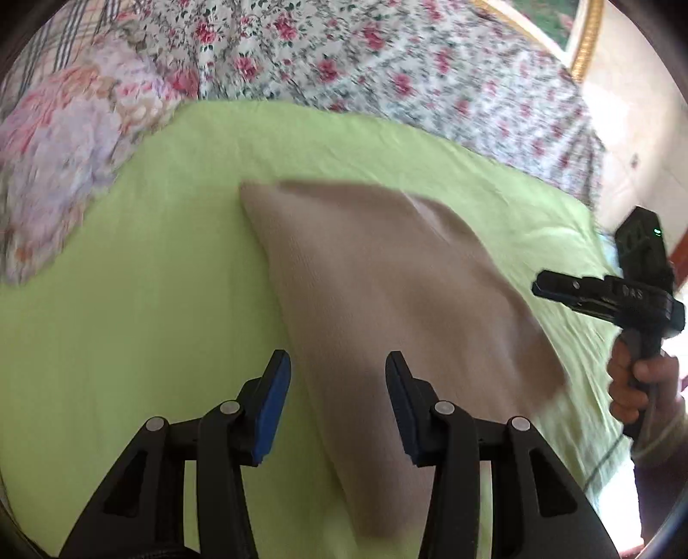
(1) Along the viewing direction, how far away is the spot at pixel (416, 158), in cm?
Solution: Maybe 43.3 cm.
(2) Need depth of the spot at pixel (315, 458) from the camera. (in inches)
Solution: It's about 5.5 in away.
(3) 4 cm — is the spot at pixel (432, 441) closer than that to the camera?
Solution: Nope
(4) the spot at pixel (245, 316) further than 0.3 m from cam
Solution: Nope
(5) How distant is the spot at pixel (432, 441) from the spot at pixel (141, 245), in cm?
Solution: I'd say 29.3 cm.
